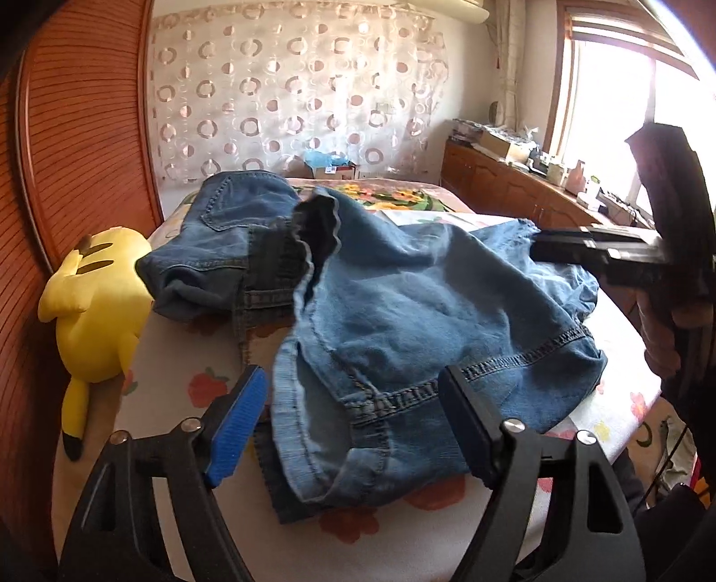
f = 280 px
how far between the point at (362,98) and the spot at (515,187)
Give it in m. 1.23 m.
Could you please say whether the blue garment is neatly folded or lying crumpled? Lying crumpled
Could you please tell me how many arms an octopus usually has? Eight arms
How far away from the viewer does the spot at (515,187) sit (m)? 1.41 m.
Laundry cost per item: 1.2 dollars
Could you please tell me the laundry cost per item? 1.2 dollars
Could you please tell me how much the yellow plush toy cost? Sorry, the photo doesn't show what the plush toy cost.
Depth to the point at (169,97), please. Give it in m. 1.19 m.
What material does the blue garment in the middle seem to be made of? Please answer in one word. Denim
